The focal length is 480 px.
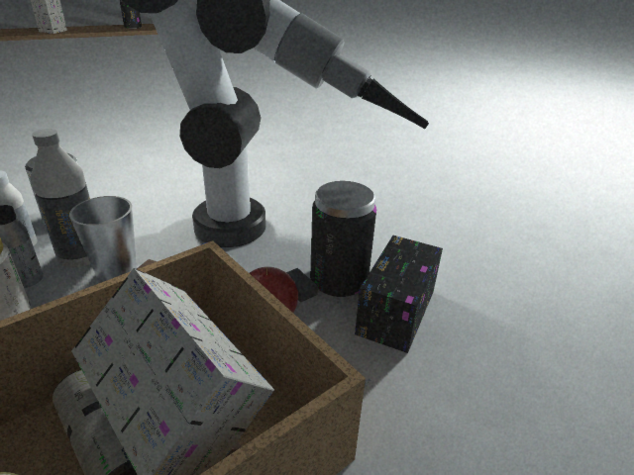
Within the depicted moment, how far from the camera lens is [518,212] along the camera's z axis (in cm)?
89.3

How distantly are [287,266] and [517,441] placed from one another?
383mm

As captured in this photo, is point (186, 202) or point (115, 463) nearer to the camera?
point (115, 463)

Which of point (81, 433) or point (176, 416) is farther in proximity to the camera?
point (81, 433)

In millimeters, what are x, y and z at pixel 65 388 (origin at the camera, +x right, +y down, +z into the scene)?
(-245, 148, 470)

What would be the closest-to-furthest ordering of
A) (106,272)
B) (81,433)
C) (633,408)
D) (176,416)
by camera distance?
(176,416), (81,433), (633,408), (106,272)

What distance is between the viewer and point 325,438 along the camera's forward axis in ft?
1.349

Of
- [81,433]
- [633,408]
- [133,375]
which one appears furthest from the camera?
[633,408]

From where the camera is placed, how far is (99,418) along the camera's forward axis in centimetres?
44.1

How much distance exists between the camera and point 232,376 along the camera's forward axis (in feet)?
1.143

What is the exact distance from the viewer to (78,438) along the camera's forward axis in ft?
1.418

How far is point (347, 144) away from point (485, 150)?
326 mm

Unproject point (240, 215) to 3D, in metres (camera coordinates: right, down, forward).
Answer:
(-0.123, -0.036, 0.771)

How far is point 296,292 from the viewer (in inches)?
24.03

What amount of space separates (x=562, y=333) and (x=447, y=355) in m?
0.166

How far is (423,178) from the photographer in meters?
0.998

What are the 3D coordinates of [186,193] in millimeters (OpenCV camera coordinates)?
(-247, -84, 913)

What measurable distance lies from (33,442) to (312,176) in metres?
0.667

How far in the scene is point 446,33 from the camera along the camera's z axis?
91.07 inches

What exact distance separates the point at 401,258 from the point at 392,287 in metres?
0.062

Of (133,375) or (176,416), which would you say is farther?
(133,375)

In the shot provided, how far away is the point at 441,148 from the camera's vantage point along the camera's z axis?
3.711 ft

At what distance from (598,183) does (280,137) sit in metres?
0.705
